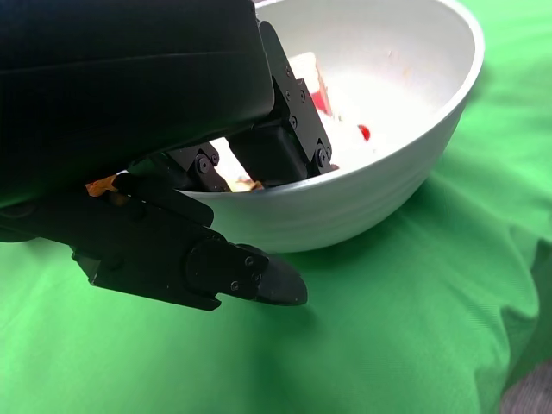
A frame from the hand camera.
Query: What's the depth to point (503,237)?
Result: Along the camera's viewing axis, point (503,237) is 189 millimeters out.
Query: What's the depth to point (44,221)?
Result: Along the camera's viewing axis, point (44,221) is 79 millimeters out.
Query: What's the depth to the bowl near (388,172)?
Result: Along the camera's viewing axis, the bowl near (388,172) is 147 millimeters out.
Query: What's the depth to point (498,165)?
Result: Along the camera's viewing axis, point (498,165) is 232 millimeters out.
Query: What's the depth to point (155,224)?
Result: Along the camera's viewing axis, point (155,224) is 99 millimeters out.
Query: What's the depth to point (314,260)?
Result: Along the camera's viewing axis, point (314,260) is 206 millimeters out.
